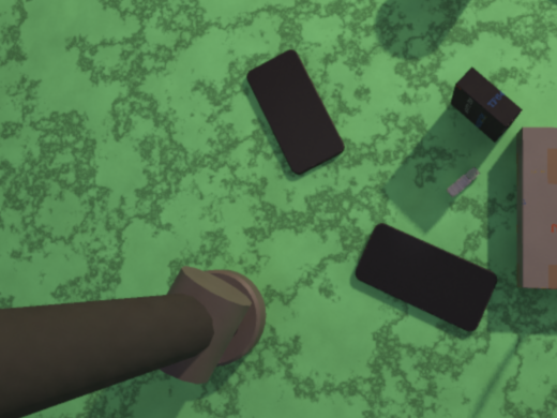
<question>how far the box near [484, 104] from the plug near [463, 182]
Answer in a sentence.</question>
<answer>The distance of the box near [484, 104] from the plug near [463, 182] is about 10.9 cm.</answer>
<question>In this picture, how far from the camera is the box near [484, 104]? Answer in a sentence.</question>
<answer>The box near [484, 104] has a depth from the camera of 61.8 cm.</answer>
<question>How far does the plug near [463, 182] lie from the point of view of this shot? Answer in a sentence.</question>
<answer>The distance between the lens and the plug near [463, 182] is 68.7 cm.</answer>
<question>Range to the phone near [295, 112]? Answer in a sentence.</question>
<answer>From the lens, the phone near [295, 112] is about 74.7 cm away.</answer>
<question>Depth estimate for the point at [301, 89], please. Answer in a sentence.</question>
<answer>The camera is separated from the point at [301, 89] by 74.7 cm.</answer>
